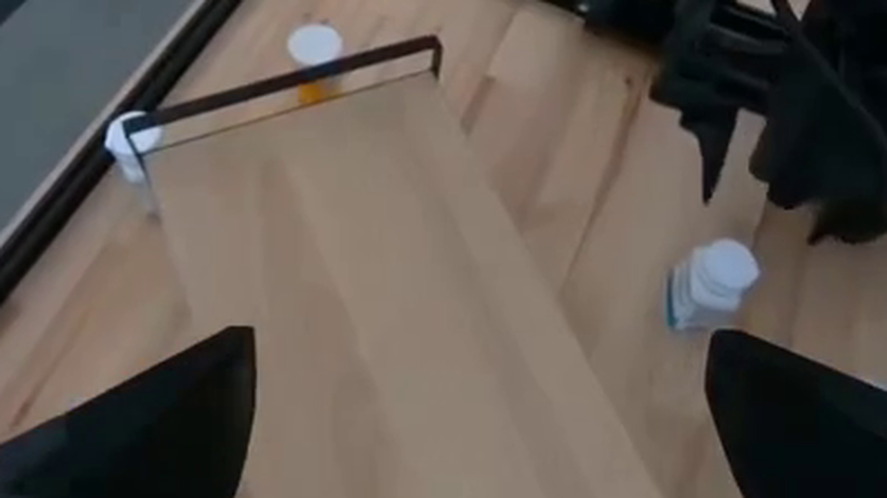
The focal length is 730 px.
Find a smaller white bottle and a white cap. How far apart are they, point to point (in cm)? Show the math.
Smaller white bottle: at (711, 280), depth ≈ 53.0 cm
White cap: at (316, 43), depth ≈ 60.4 cm
Gap in the image plane ≈ 35.9 cm
Depth gap = 60.4 - 53.0 = 7.4 cm
Straight-line distance = √(gap in the image plane² + depth gap²) = √(35.9² + 7.4²) = 36.7 cm
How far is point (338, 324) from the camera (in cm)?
40.5
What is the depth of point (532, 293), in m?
0.424
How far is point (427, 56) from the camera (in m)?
0.473
